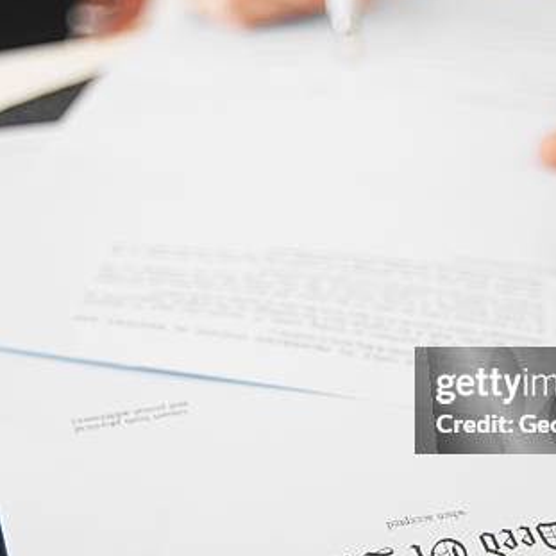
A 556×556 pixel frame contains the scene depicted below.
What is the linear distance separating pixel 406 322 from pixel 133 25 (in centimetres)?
111

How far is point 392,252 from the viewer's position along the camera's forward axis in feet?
1.50

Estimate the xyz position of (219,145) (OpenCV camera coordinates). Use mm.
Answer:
(-33, -75, 552)

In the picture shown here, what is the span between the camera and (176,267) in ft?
1.49

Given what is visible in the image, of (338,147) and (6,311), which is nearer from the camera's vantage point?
(6,311)

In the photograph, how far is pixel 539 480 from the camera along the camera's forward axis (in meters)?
0.36

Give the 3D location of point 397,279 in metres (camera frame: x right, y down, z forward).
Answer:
(0.05, 0.00, 0.44)

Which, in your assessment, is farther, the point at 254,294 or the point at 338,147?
the point at 338,147

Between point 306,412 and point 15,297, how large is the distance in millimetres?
149

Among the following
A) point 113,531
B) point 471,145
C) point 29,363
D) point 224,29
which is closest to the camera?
point 113,531

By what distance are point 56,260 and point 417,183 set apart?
188mm

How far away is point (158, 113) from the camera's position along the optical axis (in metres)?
0.59

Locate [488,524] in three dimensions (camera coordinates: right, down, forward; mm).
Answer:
(74, 86, 343)

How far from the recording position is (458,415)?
38 centimetres

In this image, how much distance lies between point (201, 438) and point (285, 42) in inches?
15.1

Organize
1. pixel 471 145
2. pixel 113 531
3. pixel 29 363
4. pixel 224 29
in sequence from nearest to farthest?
1. pixel 113 531
2. pixel 29 363
3. pixel 471 145
4. pixel 224 29

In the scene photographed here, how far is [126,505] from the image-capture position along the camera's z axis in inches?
13.9

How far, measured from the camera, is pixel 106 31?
1.40 meters

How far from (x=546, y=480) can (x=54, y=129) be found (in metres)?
0.37

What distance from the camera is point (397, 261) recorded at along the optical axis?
45 centimetres

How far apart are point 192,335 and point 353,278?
78mm

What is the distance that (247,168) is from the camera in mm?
528

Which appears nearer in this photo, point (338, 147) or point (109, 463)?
point (109, 463)
